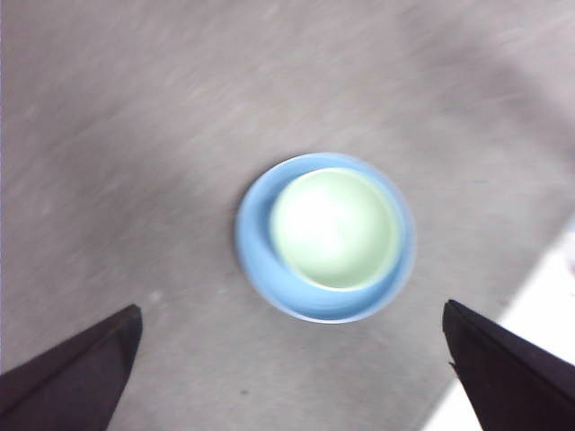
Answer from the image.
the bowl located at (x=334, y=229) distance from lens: 48.9cm.
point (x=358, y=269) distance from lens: 47.4cm.
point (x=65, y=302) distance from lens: 42.2cm.
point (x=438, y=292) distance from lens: 48.6cm.
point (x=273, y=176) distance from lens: 48.6cm.
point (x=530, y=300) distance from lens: 49.9cm.
